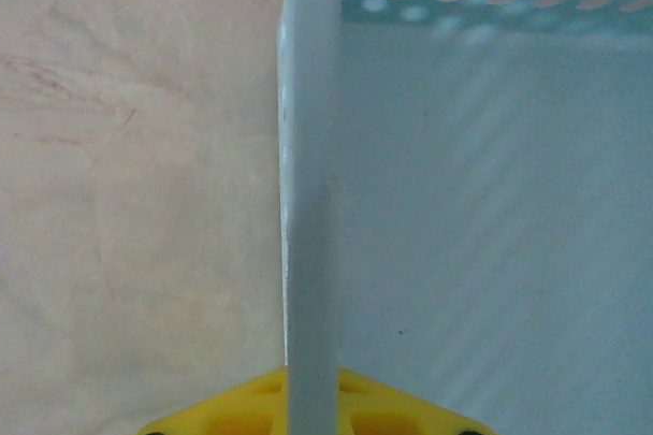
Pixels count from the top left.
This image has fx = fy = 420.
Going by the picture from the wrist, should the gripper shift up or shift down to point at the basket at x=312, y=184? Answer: Shift up, then it points at the basket at x=312, y=184.
